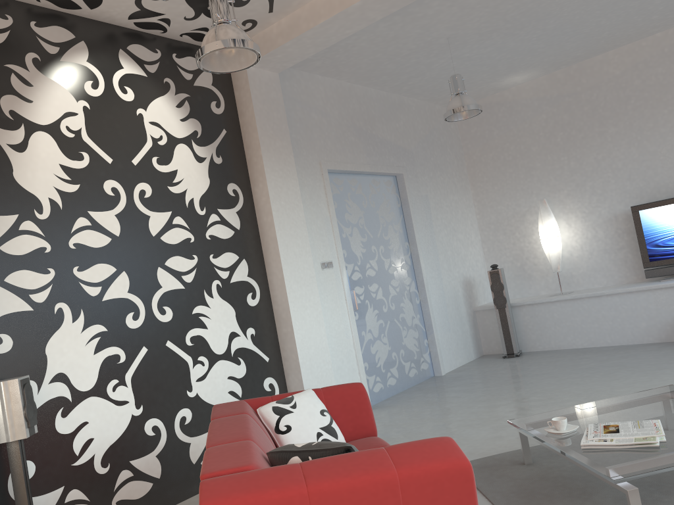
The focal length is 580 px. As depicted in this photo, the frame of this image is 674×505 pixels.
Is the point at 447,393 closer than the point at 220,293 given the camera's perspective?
No

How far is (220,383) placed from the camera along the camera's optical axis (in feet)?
14.8

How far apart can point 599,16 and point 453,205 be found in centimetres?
289

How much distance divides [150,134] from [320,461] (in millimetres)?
3194

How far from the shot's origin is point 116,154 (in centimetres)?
417

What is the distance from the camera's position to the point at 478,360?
24.8 feet

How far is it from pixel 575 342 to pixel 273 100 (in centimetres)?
464

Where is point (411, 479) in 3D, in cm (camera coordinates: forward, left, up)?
(195, -25, -76)

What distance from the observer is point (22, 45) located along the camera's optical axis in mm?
3786

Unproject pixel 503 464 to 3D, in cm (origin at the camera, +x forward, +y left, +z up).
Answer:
(361, -103, -131)

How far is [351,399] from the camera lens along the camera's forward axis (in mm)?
3506

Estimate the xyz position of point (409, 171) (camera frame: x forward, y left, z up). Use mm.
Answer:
(7221, -892, 997)

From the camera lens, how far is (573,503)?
115 inches

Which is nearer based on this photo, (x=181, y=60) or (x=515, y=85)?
(x=181, y=60)

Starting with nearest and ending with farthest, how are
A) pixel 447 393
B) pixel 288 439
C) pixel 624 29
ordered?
pixel 288 439, pixel 447 393, pixel 624 29

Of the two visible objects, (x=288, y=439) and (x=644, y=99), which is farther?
(x=644, y=99)

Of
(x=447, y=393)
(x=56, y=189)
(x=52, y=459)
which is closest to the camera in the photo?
(x=52, y=459)

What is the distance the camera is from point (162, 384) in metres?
4.12

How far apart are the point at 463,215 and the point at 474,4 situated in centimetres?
346

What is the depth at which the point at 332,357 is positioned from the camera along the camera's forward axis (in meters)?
5.54

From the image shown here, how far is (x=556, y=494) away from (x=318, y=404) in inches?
53.3

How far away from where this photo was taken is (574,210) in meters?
7.57

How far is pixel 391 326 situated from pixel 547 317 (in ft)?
7.11
